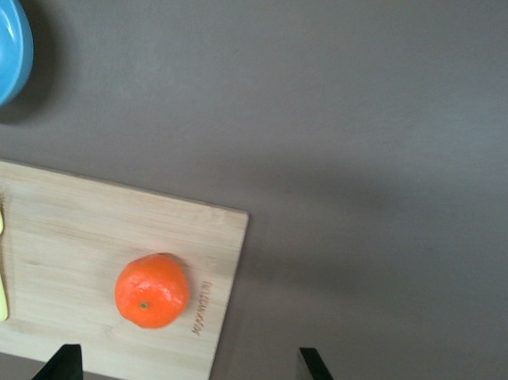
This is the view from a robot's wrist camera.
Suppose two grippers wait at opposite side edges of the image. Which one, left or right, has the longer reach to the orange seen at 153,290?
Right
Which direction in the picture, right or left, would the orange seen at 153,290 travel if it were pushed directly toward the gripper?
Right
